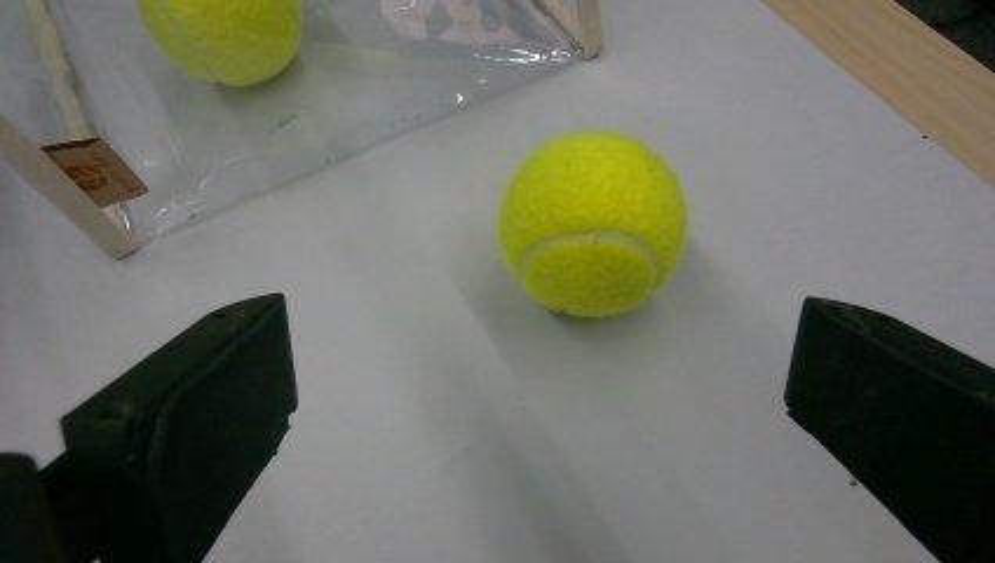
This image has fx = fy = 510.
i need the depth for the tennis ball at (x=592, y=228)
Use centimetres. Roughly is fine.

16cm.

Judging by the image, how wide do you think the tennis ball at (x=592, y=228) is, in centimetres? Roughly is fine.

6cm.

